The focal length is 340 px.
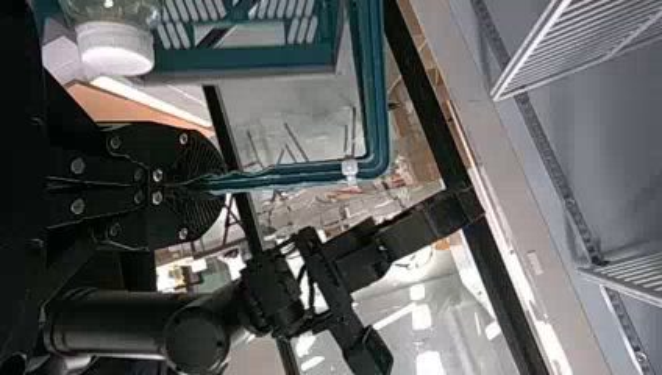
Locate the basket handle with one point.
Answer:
[297, 171]

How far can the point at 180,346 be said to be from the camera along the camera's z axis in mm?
311

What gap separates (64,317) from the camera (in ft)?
1.171
